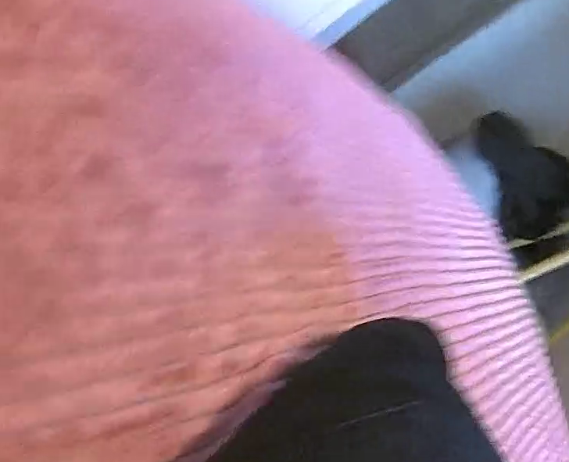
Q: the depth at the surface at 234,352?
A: 26.1 centimeters
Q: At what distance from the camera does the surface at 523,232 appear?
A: 200.6 centimeters
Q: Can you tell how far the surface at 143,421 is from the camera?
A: 20.2 centimeters
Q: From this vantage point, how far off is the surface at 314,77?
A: 54.4 centimeters
